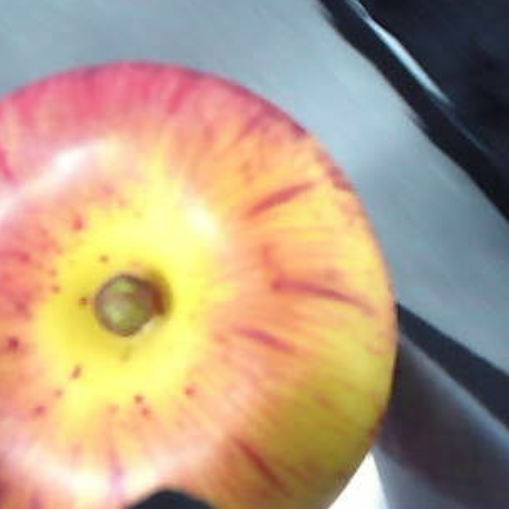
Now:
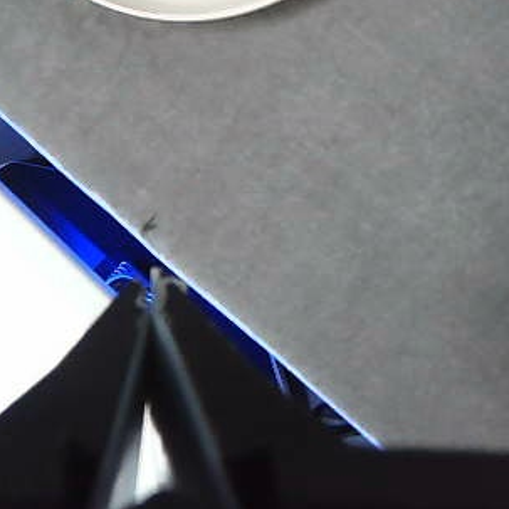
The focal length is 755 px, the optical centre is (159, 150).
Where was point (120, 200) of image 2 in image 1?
out of view
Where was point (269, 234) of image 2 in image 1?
out of view
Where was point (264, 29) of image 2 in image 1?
out of view
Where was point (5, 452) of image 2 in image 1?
on the gripper
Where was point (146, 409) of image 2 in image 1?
on the gripper
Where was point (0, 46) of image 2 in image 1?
out of view
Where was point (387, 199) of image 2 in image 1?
out of view
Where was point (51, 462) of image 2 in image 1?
on the gripper
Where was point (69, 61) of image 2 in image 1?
out of view
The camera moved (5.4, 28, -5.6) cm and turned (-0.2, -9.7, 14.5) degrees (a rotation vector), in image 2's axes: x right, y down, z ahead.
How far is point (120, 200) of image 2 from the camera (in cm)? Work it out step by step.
Same point in image 1: out of view, so can't triangulate
Estimated depth ~ 35.5 cm
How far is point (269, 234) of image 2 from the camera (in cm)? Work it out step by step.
Same point in image 1: out of view, so can't triangulate
Estimated depth ~ 33.9 cm
